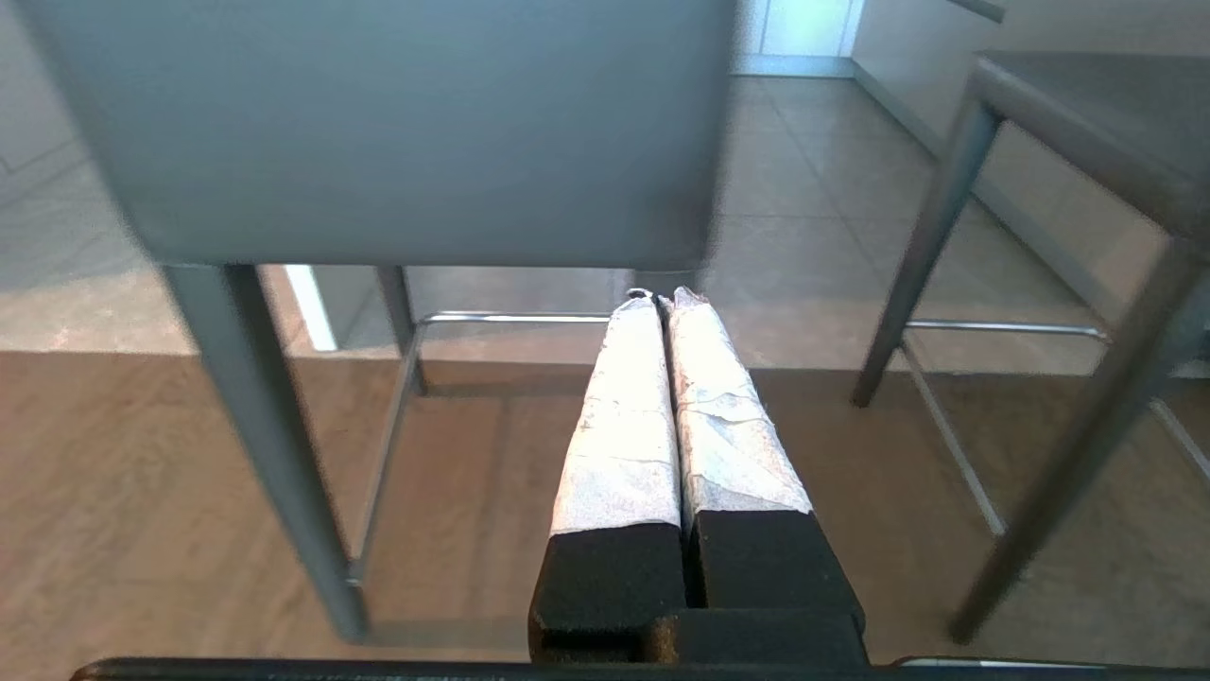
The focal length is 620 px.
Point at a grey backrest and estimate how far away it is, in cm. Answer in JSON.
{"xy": [321, 130], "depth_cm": 34.3}
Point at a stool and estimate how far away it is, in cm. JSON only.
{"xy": [1111, 107], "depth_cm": 55.6}
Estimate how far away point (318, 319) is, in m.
1.091
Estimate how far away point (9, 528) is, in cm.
85.1
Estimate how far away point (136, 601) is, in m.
0.775
